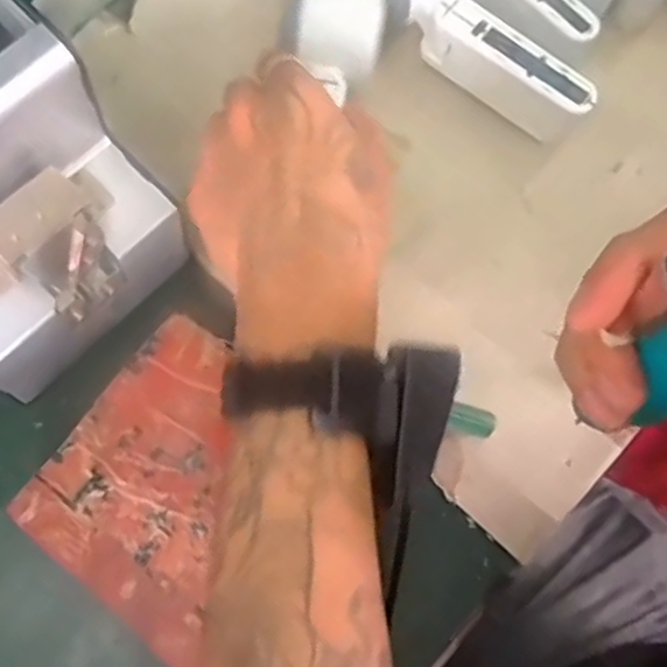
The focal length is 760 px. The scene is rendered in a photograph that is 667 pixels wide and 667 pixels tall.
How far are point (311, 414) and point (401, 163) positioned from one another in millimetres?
212

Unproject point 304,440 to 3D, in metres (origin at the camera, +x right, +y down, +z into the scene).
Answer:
(-0.012, 0.040, 0.292)

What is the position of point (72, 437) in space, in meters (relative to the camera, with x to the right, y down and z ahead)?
(-0.128, 0.051, 0.363)

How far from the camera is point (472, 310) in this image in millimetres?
432

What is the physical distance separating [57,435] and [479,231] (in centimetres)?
26.1

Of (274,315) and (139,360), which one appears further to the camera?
(139,360)

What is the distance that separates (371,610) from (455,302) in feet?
0.628

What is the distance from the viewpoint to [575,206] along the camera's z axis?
1.503 feet

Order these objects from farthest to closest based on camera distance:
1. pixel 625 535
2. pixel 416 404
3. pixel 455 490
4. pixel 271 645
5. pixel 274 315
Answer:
1. pixel 625 535
2. pixel 455 490
3. pixel 416 404
4. pixel 274 315
5. pixel 271 645

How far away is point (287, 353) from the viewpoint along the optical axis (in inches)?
11.99

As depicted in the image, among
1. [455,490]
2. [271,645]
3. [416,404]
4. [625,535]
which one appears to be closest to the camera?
[271,645]

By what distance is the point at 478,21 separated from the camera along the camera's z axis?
0.436 meters

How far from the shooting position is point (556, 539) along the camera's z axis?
21.95 inches

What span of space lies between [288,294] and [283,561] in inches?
4.08

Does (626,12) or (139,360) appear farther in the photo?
(626,12)

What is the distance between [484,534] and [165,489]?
16.4 centimetres

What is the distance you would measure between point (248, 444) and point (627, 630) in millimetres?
353

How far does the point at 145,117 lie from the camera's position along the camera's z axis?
462mm

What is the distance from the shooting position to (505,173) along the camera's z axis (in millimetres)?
456

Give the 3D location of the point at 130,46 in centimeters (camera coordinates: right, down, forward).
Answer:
(-12.9, -18.2, 46.2)

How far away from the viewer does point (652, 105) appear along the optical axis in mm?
481

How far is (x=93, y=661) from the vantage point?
0.376 m
